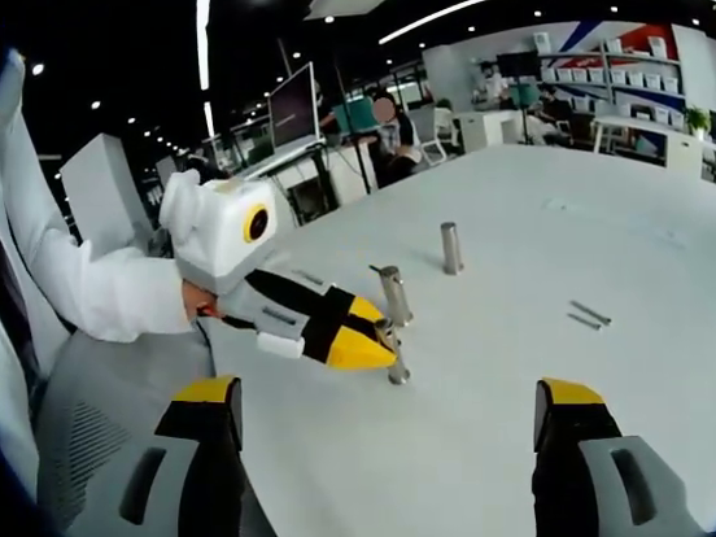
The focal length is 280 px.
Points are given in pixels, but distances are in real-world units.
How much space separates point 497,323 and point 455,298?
6.1 centimetres

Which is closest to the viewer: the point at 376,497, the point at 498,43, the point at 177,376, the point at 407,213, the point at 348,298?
the point at 376,497

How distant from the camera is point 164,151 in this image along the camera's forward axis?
3884mm

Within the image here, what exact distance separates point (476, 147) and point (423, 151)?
1229 mm

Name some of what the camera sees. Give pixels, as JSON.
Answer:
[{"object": "short upright metal pin", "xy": [397, 367]}]

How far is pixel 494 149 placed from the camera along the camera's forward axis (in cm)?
88.7

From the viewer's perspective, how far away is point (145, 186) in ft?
12.70

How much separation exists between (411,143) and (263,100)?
11.864ft

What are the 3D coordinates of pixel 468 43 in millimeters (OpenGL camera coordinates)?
(2175, 4582, -3850)

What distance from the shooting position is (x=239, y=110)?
414.0 centimetres

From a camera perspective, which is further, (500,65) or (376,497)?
(500,65)

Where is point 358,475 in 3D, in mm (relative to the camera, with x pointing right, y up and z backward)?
(-2, -150, -159)

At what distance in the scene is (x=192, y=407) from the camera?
7.5cm

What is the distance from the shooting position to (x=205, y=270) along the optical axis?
157 mm

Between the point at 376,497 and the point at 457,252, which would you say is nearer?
the point at 376,497

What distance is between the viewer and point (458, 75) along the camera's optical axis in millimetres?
4392

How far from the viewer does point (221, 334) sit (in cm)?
36.3

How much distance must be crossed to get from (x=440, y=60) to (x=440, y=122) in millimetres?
3144
